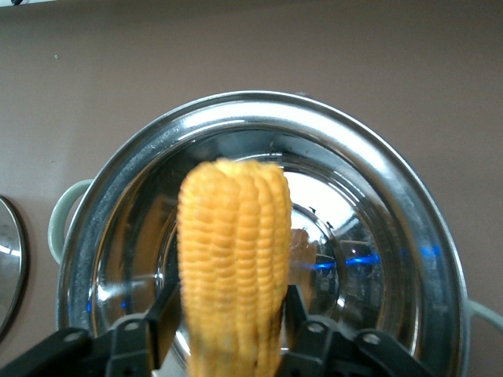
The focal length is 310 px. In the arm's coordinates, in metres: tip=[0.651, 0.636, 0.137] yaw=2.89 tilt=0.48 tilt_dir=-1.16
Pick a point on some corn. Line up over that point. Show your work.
Corn: at (234, 204)
Spot straight below the gripper: (233, 300)
Offset right in the picture ≈ 0.018 m
Offset up in the picture ≈ 0.043 m
Picture right, in the arm's axes = (cos(yaw), sin(yaw)) = (cos(2.89), sin(2.89)) = (-0.969, 0.249)
Picture up, in the arm's axes = (-sin(yaw), cos(yaw)) = (-0.249, -0.969)
Move = offset right · picture right + offset up · picture up = 0.018 · (-0.969, 0.249) + 0.043 · (-0.249, -0.969) = (-0.028, -0.037) m
New position = tip + move = (0.651, 0.636) + (-0.028, -0.037) = (0.623, 0.599) m
Length of the move = √((-0.028)² + (-0.037)²) = 0.046 m
Lined up before the move (within 0.02 m)? 0.046 ≥ 0.02, so no
